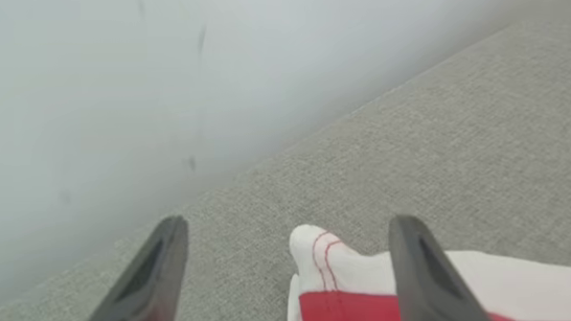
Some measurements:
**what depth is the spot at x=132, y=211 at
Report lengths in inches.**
It's 14.7in away.

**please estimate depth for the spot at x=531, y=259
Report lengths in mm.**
Depth: 176mm.

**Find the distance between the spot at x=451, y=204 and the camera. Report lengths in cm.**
Roughly 20.3cm from the viewpoint.

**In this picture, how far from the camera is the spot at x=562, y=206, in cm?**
It's about 19.6cm away.

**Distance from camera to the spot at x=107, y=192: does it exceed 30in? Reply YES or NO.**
NO.

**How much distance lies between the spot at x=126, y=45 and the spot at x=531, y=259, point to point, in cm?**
It comes to 25.9cm.

